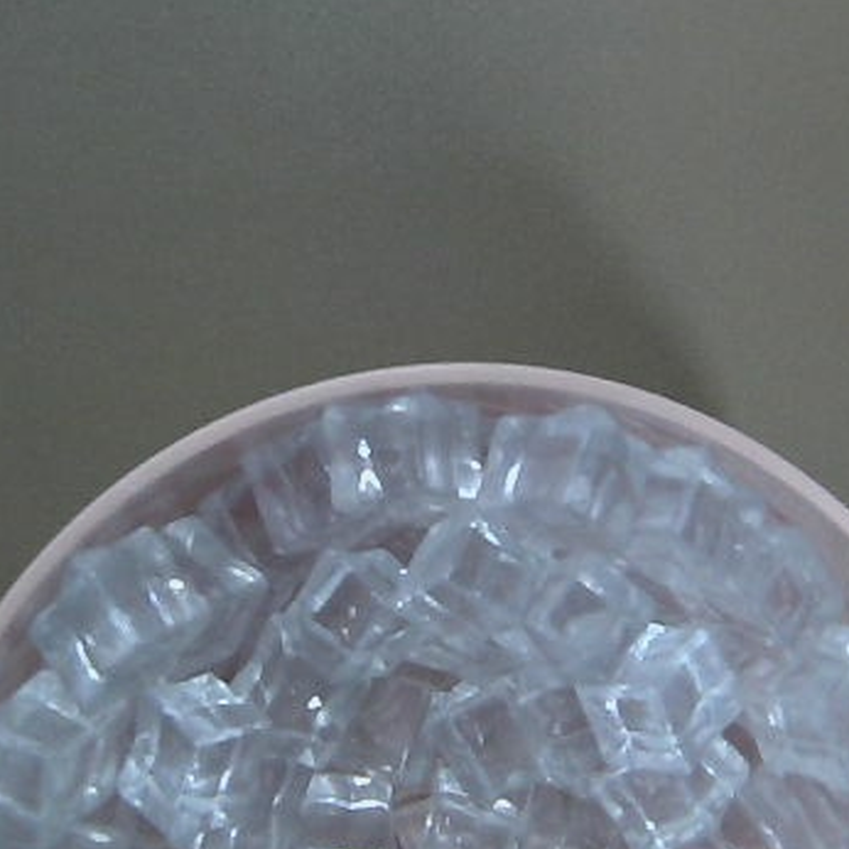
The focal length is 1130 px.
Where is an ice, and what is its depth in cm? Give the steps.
Position in the image: (40, 764)
Endpoints: (5, 831), (69, 698)
Span in the image = sqrt((69 - 5)^2 + (831 - 698)^2) = 148 px
Actual span ≈ 2.7 cm
Depth = focal length * actual span / span in the image = 1130 * 2.7 / 148 = 20.6 cm
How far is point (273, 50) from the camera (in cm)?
29.5
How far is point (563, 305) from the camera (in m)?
0.297
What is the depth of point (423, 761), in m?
0.249
